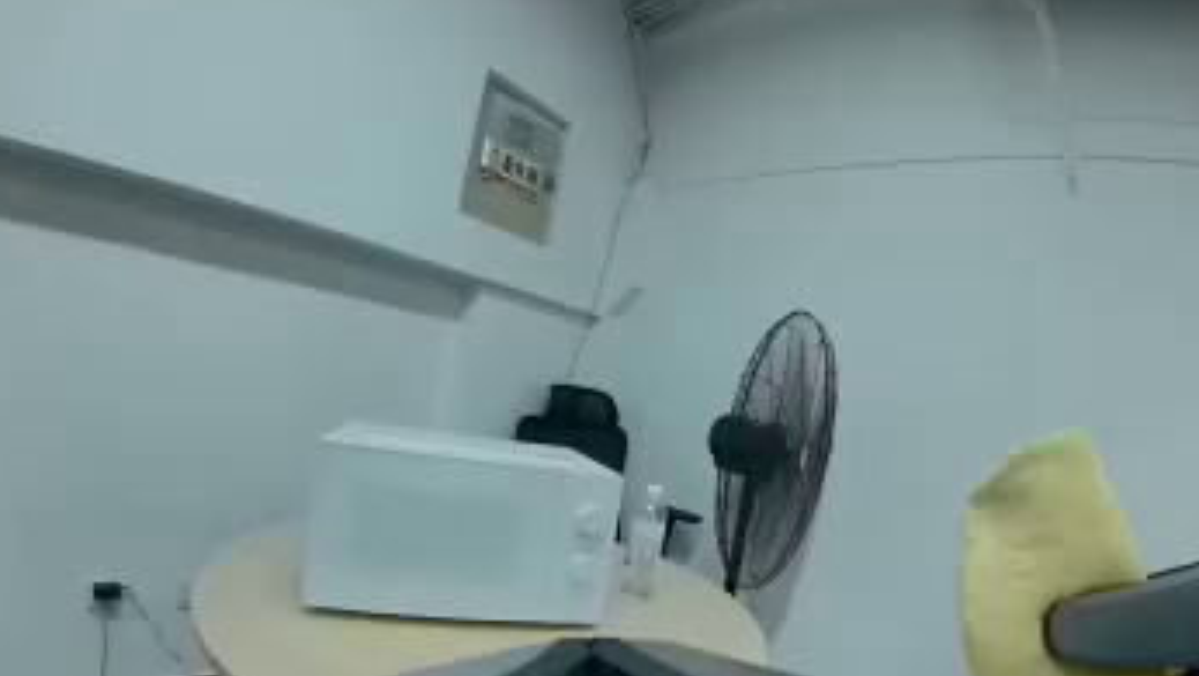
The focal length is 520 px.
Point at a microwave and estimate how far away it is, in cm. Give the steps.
Position in the image: (431, 525)
Endpoints: (310, 513), (610, 540)
Size in the image = √((610 − 310)² + (540 − 513)²) = 301 px
Real size ≈ 44.9 cm
Distance = focal length × real size / size in the image = 520 × 44.9 / 301 = 77.6 cm
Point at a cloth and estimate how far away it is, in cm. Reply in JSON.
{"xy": [1044, 525], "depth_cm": 16.3}
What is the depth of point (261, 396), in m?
1.447
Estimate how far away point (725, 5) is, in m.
2.090
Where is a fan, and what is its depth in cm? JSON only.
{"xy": [767, 445], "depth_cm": 141.2}
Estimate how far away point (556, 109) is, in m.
1.986
